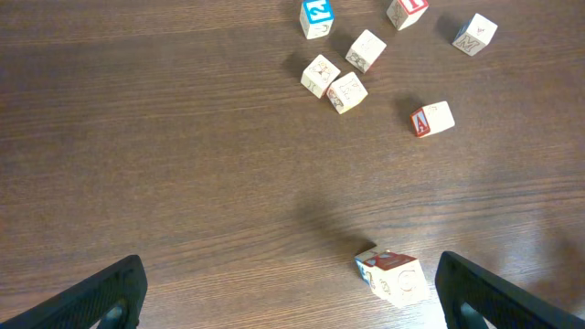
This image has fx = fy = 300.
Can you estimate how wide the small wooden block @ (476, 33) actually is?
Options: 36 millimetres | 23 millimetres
36 millimetres
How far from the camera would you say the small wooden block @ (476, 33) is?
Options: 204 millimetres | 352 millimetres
352 millimetres
